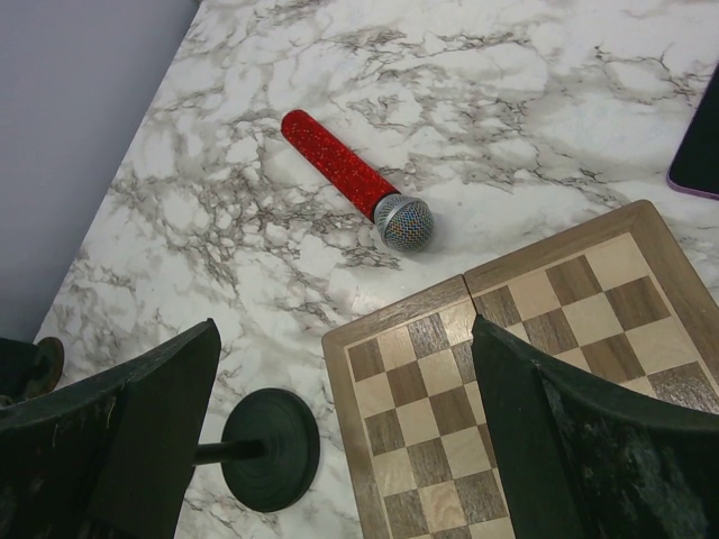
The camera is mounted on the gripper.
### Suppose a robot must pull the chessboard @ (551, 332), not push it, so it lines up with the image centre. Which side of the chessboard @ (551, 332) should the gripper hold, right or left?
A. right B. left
B

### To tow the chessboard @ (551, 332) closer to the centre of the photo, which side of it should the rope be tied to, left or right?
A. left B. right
A

